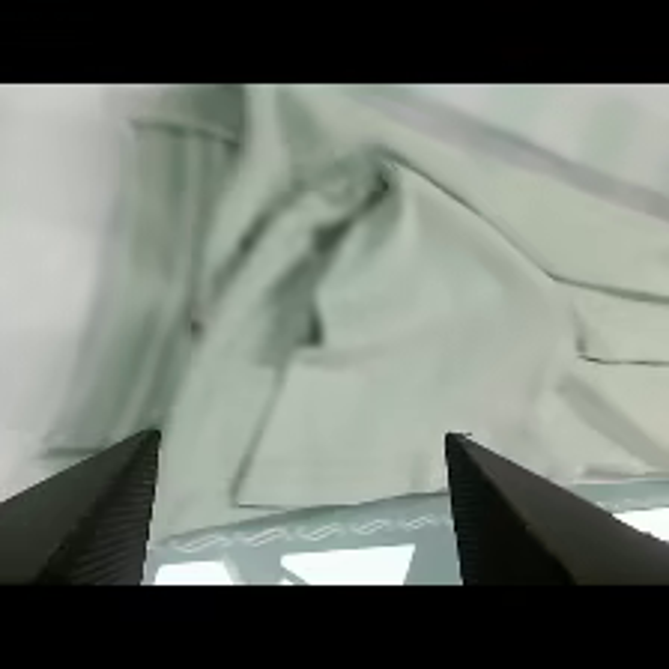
farther of point <123, 416> and point <628, 344>	Point <628, 344>
depth separation point <91, 368> to point <482, 350>	10.9 cm
range to point <571, 479>	47.8 cm
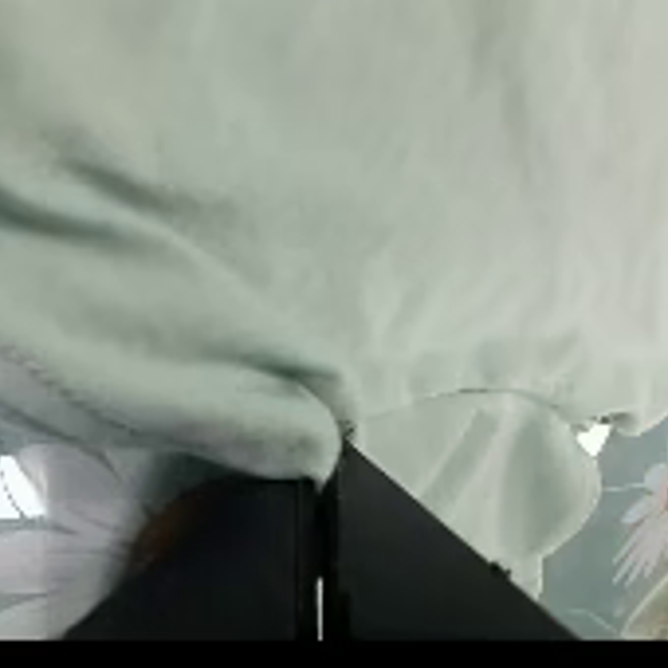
farther of point <104, 438> and point <53, 127>	Point <104, 438>
depth separation point <135, 174> to point <123, 556>	4.0 cm
range to point <127, 528>	19.2 cm
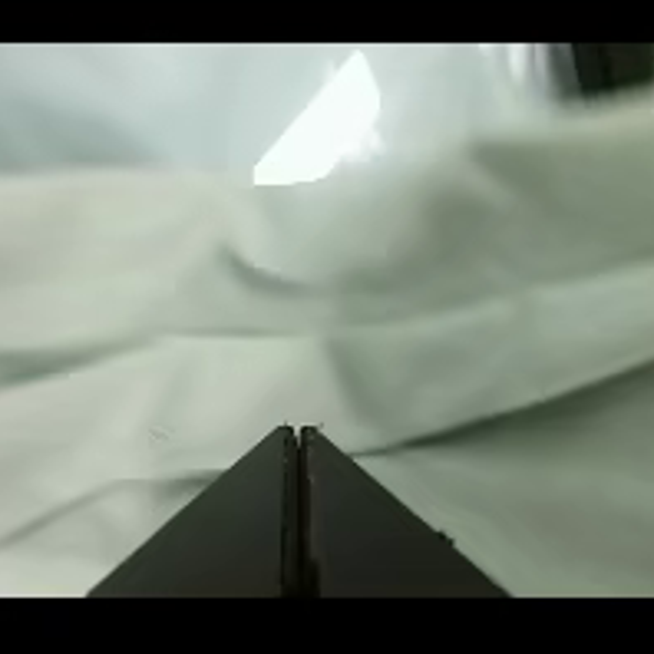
farther of point <473, 77> and point <335, 87>	Point <473, 77>
range to point <447, 80>	30.8 cm
